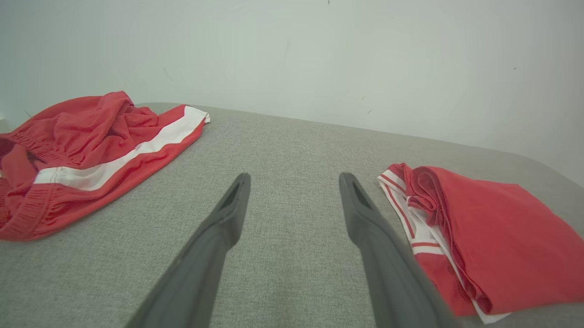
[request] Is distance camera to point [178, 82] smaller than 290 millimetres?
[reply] no
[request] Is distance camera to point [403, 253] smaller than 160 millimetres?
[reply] yes
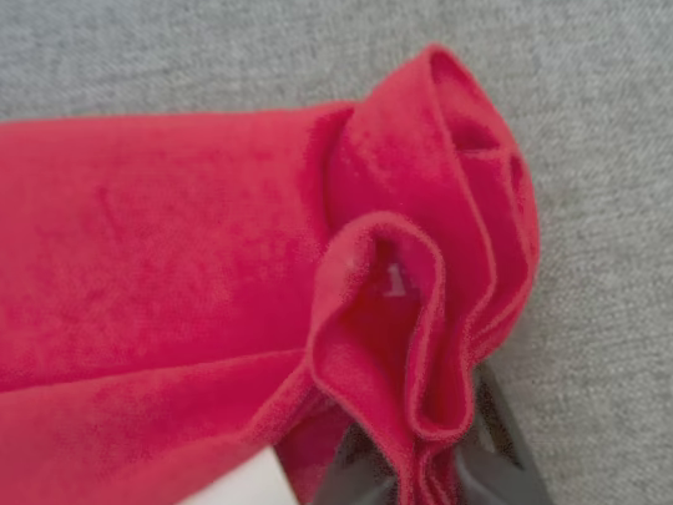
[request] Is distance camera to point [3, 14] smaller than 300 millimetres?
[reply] yes
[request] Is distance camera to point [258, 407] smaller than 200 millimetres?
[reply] yes
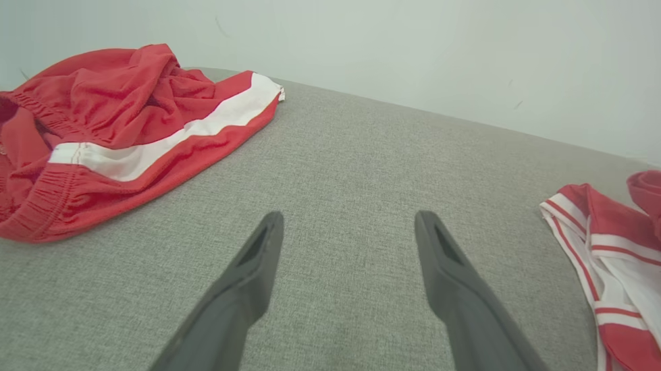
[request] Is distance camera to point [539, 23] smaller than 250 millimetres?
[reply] no
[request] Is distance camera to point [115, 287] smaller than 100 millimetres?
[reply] no
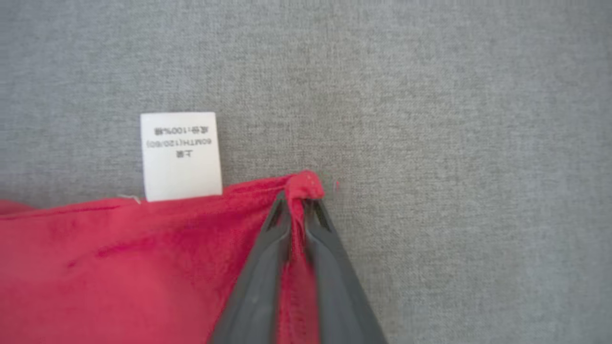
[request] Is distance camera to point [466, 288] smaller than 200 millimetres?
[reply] yes
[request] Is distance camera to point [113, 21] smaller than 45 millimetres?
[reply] no
